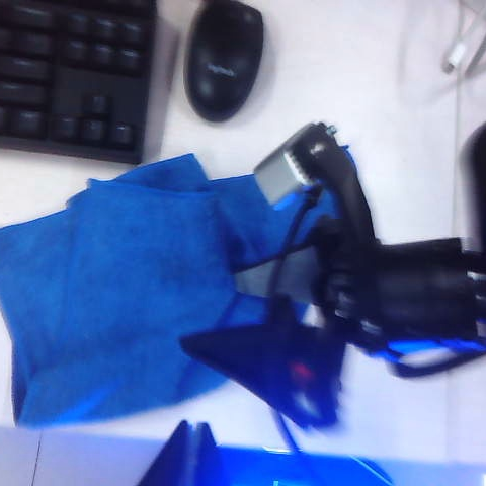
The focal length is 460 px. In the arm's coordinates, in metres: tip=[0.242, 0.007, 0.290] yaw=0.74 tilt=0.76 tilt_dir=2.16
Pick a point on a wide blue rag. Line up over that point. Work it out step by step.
Wide blue rag: pixel (109, 294)
Spot straight below the gripper: (172, 378)
Error right in the image ≈ -0.047 m
Error up in the image ≈ 0.057 m
Image right, in the arm's axes = (cos(yaw), sin(yaw)) = (cos(0.74), sin(0.74)) = (0.738, 0.674)
Image up, in the arm's axes = (-sin(yaw), cos(yaw)) = (-0.674, 0.738)
Move = error right × image right + error up × image up = -0.047 × (0.738, 0.674) + 0.057 × (-0.674, 0.738) = (-0.073, 0.010) m
Target = tip + move = (0.242, 0.007) + (-0.073, 0.010) = (0.169, 0.017) m
Length of the move = √((-0.073)² + 0.010²) = 0.074 m
Lined up already (within 0.02 m)? 0.074 ≥ 0.02, so no
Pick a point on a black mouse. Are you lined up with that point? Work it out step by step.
Black mouse: pixel (225, 56)
Spot straight below the gripper: (172, 378)
Error right in the image ≈ 0.026 m
Error up in the image ≈ 0.248 m
Image right, in the arm's axes = (cos(yaw), sin(yaw)) = (cos(0.74), sin(0.74)) = (0.738, 0.674)
Image up, in the arm's axes = (-sin(yaw), cos(yaw)) = (-0.674, 0.738)
Move = error right × image right + error up × image up = 0.026 × (0.738, 0.674) + 0.248 × (-0.674, 0.738) = (-0.148, 0.201) m
Target = tip + move = (0.242, 0.007) + (-0.148, 0.201) = (0.094, 0.208) m
Length of the move = √((-0.148)² + 0.201²) = 0.250 m
Lined up (within 0.02 m)? 0.250 ≥ 0.02, so no
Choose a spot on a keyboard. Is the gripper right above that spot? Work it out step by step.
Keyboard: pixel (28, 71)
Spot straight below the gripper: (172, 378)
Error right in the image ≈ -0.116 m
Error up in the image ≈ 0.213 m
Image right, in the arm's axes = (cos(yaw), sin(yaw)) = (cos(0.74), sin(0.74)) = (0.738, 0.674)
Image up, in the arm's axes = (-sin(yaw), cos(yaw)) = (-0.674, 0.738)
Move = error right × image right + error up × image up = -0.116 × (0.738, 0.674) + 0.213 × (-0.674, 0.738) = (-0.229, 0.079) m
Target = tip + move = (0.242, 0.007) + (-0.229, 0.079) = (0.013, 0.086) m
Length of the move = √((-0.229)² + 0.079²) = 0.242 m
Lined up (within 0.02 m)? 0.242 ≥ 0.02, so no
